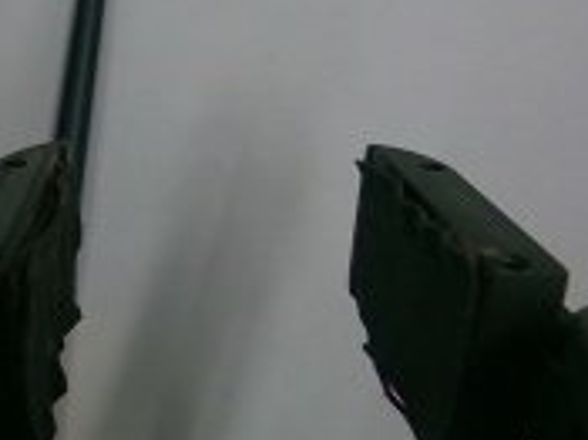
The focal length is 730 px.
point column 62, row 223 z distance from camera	9cm
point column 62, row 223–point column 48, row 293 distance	1cm
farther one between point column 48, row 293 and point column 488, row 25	Point column 488, row 25
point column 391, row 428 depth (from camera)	16cm
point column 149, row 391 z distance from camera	16cm
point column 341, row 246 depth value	16cm
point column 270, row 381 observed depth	16cm
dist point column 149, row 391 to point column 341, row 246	5cm
